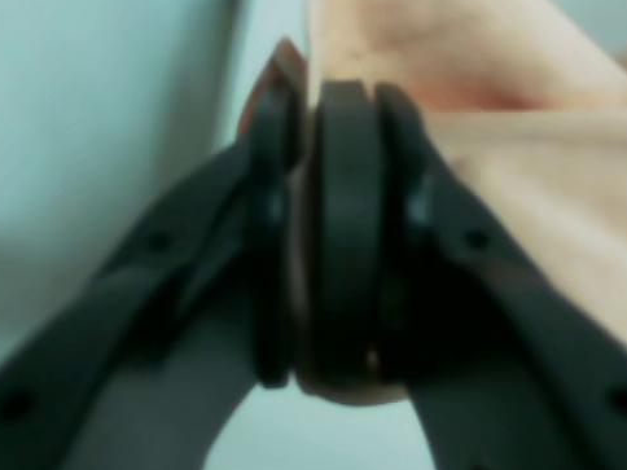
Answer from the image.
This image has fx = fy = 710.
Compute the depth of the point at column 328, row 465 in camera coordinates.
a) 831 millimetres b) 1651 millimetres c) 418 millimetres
c) 418 millimetres
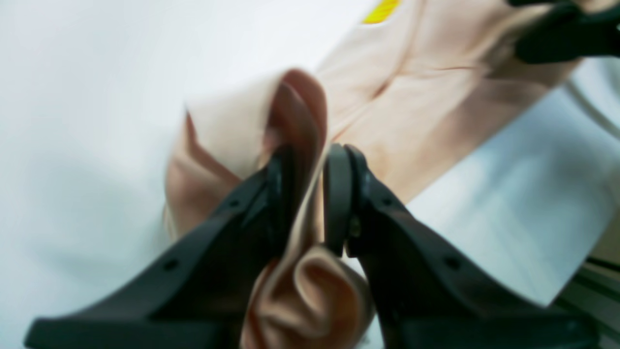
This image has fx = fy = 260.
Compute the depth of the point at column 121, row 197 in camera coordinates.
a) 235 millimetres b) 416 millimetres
a) 235 millimetres
